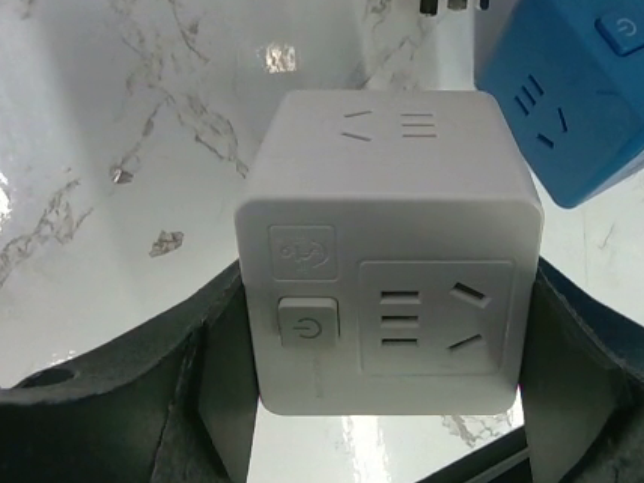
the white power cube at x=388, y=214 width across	0.058 meters.
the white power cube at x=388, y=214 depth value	0.109 meters.
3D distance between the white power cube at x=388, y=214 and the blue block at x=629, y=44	0.092 meters.
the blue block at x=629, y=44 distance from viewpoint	0.158 meters.
